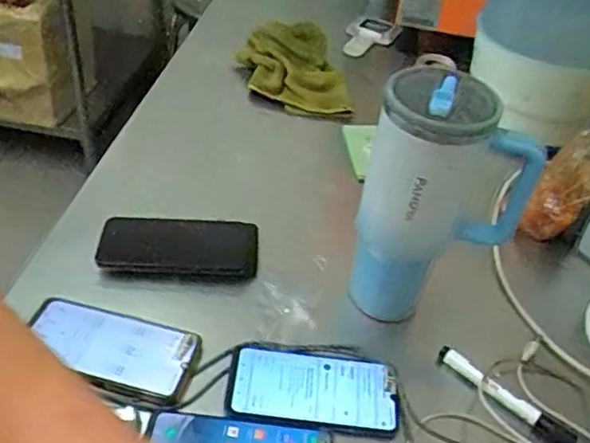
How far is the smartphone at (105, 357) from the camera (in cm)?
61.0
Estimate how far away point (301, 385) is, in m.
0.587
